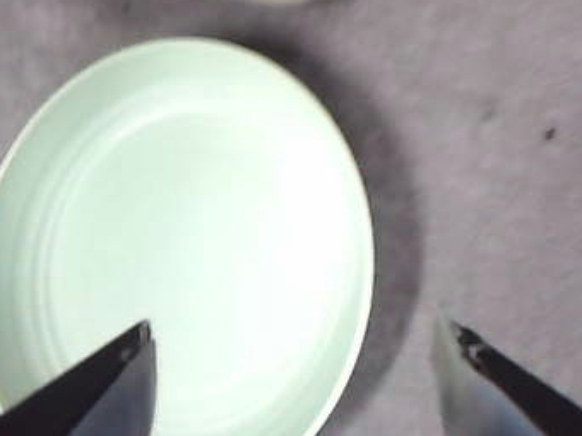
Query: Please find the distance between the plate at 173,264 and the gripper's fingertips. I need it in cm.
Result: 22.2 cm.
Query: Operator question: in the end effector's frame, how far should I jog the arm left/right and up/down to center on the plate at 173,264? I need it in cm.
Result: 5.6 cm left, then 8.4 cm down.
